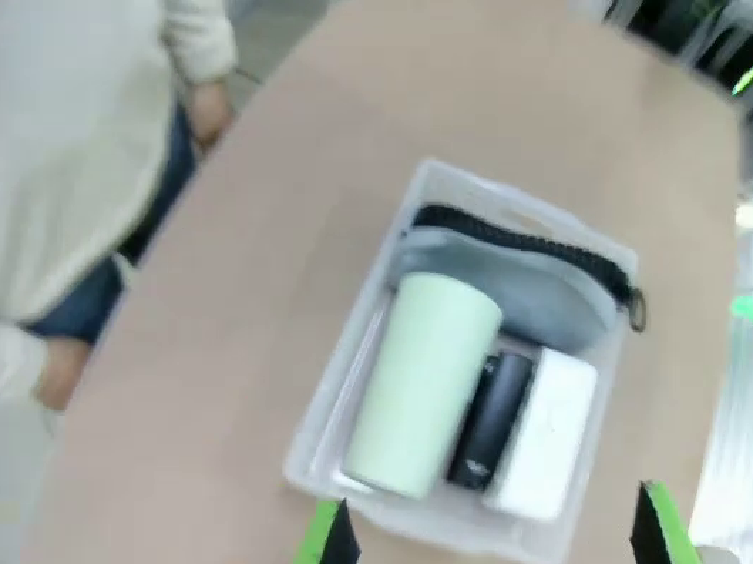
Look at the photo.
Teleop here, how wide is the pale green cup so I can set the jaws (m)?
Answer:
0.076 m
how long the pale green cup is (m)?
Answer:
close to 0.162 m
